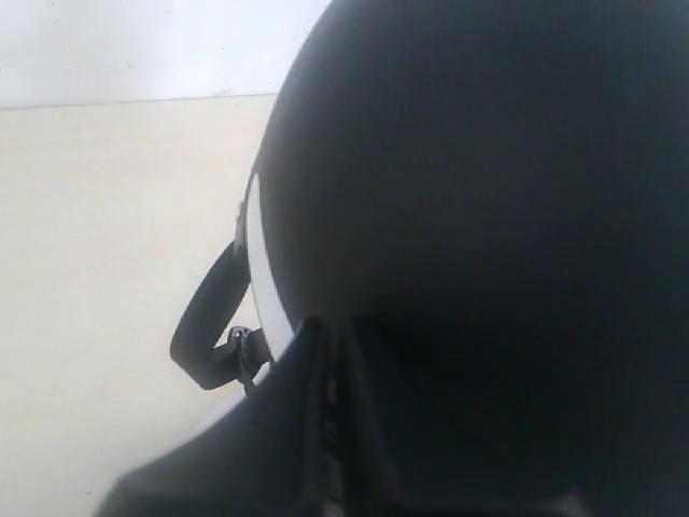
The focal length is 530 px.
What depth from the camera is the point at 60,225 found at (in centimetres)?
47.0

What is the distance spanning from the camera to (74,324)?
422 mm

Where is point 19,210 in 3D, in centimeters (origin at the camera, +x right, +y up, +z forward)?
(-28.1, 2.1, 46.6)

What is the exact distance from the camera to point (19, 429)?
1.200 ft

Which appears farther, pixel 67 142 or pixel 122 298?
pixel 67 142

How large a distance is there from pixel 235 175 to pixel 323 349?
500 millimetres

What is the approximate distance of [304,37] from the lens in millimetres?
633

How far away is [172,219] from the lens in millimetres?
514

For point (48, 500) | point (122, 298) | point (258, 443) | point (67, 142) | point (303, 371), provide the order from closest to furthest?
point (258, 443) < point (303, 371) < point (48, 500) < point (122, 298) < point (67, 142)

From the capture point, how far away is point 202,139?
23.41 inches

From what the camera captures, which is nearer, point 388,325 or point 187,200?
point 388,325

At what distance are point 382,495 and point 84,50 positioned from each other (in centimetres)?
55.9

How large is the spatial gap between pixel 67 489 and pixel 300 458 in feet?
1.217

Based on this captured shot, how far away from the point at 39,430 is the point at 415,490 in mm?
399

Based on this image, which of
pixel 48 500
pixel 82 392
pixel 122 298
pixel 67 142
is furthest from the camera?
pixel 67 142

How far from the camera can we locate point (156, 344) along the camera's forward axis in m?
0.434

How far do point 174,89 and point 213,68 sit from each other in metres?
0.050

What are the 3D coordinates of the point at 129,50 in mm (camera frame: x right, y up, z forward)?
(-213, 184, 534)

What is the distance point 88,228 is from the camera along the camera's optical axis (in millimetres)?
478

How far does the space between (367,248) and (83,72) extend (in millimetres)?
515

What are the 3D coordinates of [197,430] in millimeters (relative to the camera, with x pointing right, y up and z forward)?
(-109, -147, 401)

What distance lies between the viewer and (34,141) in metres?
0.516
